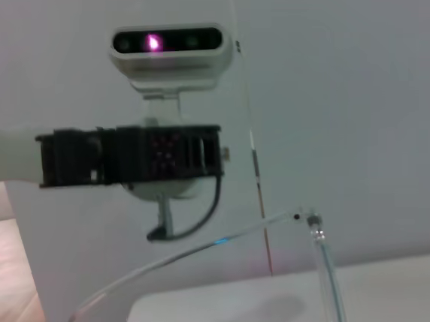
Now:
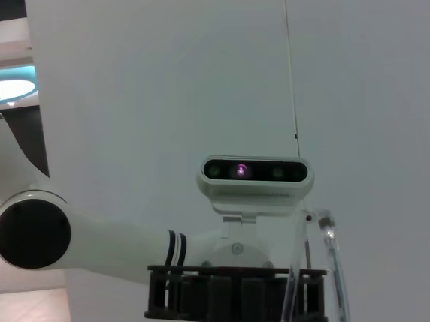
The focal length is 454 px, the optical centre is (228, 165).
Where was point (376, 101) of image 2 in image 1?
[318, 3]
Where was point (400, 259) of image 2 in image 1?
[342, 163]
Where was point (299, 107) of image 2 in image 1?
[240, 12]
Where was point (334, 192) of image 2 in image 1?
[279, 101]
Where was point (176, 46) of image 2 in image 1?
out of view
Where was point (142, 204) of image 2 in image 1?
[81, 123]
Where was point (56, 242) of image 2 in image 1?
out of view
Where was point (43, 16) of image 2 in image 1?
out of view
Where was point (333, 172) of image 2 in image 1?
[277, 80]
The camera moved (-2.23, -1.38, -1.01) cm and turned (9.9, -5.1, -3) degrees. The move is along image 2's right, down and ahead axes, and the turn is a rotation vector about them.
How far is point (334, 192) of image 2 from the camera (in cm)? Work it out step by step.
Same point in image 1: (279, 101)
Lens distortion: small
Corrected for the turn = (279, 101) rotated by (-9.9, 5.1, 3) degrees = (321, 183)
Shift in x = 321 - 334 = -13 px
Pixels from centre = 321 - 228 = 93 px
Depth = (focal length × move right - pixels from centre × move ahead) / shift = (454 × (-2.23) - 93 × (-1.01)) / (-13) = (-1012.42 - (-93.93)) / (-13) = -918.49 / (-13) = 70.7 cm
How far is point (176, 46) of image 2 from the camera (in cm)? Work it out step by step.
Same point in image 1: out of view, so can't triangulate
Depth ≈ 70.7 cm
